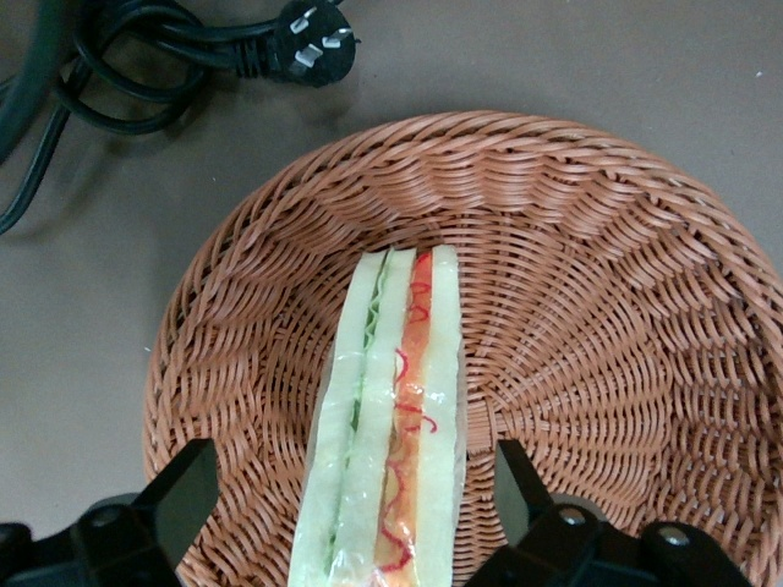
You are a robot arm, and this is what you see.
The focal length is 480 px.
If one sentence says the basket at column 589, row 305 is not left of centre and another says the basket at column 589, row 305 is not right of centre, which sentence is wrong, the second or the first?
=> the second
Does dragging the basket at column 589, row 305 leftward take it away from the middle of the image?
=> no
